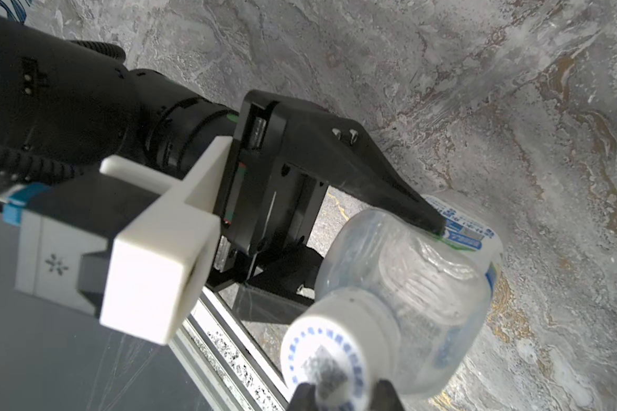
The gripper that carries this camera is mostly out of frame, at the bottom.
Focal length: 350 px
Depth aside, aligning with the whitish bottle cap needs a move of 3mm left and 16mm up.
